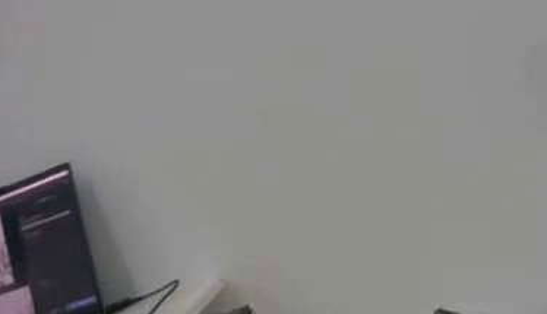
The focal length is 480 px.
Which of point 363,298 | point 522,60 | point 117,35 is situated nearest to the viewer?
point 522,60

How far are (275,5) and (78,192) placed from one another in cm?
43.8

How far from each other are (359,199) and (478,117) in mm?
203

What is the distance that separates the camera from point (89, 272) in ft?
2.540

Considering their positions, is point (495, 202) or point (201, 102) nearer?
point (495, 202)

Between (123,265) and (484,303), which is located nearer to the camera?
(484,303)

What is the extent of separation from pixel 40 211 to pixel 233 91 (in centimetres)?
37.5

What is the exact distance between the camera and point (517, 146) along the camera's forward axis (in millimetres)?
629

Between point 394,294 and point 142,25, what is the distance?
0.552 m

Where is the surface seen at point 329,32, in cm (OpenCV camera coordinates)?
(8.1, -17.2, 68.6)

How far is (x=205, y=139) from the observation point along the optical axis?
75.3cm

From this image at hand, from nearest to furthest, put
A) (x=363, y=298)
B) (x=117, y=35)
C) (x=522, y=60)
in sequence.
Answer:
(x=522, y=60), (x=363, y=298), (x=117, y=35)

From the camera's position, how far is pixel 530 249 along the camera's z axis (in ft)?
2.083

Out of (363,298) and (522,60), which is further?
(363,298)

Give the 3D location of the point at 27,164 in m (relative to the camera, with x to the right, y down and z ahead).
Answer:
(-0.403, 0.015, 0.845)

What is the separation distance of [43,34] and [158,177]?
28.6cm

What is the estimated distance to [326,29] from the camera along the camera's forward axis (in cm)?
68.6

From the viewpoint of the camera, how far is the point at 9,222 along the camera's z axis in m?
0.832

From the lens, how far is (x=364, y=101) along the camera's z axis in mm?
681

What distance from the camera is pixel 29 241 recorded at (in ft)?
2.676

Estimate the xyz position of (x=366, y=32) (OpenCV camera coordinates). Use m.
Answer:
(0.130, -0.171, 0.671)

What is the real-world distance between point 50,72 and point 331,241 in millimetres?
517

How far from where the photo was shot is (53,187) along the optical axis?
80.9 centimetres
